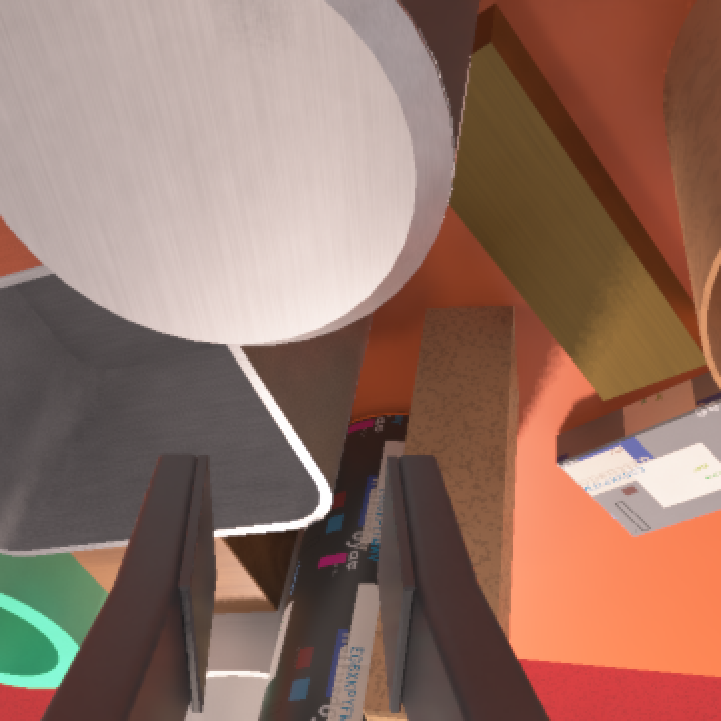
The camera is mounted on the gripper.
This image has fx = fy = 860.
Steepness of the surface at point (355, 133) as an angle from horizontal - 0 degrees
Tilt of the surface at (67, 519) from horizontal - 90 degrees
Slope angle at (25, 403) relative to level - 90 degrees
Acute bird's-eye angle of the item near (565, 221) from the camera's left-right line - 52 degrees
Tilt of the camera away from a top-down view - 45 degrees
